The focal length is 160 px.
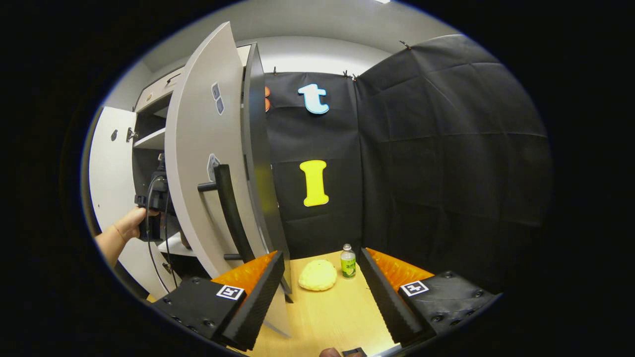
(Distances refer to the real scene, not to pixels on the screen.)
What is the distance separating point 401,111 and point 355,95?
20.17 inches

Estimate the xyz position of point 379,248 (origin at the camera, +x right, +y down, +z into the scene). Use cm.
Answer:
(45.9, 56.1, 103.2)

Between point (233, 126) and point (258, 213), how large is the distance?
233 millimetres

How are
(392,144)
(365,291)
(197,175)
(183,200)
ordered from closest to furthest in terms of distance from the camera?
1. (183,200)
2. (197,175)
3. (365,291)
4. (392,144)

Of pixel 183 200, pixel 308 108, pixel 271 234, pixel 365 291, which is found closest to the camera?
pixel 183 200

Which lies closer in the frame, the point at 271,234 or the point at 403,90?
the point at 271,234

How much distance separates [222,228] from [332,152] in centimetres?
95.3

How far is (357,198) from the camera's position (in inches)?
44.78

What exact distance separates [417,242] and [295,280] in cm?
68.6

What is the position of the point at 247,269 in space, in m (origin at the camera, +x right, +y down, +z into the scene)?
(-0.056, 0.078, 0.099)

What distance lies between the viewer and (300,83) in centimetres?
93.8

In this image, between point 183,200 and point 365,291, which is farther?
point 365,291

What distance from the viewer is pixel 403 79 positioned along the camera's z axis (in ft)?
1.96

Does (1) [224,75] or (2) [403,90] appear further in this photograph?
(2) [403,90]

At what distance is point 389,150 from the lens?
85.8cm

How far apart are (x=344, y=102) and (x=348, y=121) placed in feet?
0.60

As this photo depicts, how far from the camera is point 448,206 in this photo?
0.53m

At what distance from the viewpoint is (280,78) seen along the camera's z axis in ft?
2.93

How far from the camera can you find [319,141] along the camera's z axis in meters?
1.02

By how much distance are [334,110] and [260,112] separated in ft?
2.33

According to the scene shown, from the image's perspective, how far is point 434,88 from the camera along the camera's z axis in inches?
17.85

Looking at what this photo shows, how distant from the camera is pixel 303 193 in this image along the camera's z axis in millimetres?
1020

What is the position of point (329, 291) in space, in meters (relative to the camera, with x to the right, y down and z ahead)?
(0.047, 0.538, 0.540)
